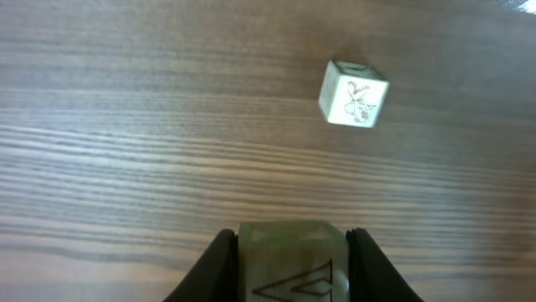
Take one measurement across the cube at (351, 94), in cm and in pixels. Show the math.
Real size ≈ 3.7 cm
Opposite edges: (322, 87), (381, 102)
Apparent size = sqrt((381 - 322)^2 + (102 - 87)^2) = 61 px
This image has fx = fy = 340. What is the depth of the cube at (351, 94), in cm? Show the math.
Distance = focal length * real size / apparent size = 340 * 3.7 / 61 = 20.6 cm
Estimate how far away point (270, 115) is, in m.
0.226
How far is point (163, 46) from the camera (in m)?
0.196
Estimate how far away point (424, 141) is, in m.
0.251
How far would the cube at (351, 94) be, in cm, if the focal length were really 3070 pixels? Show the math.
Distance = focal length * real size / apparent size = 3070 * 3.7 / 61 = 186.2 cm
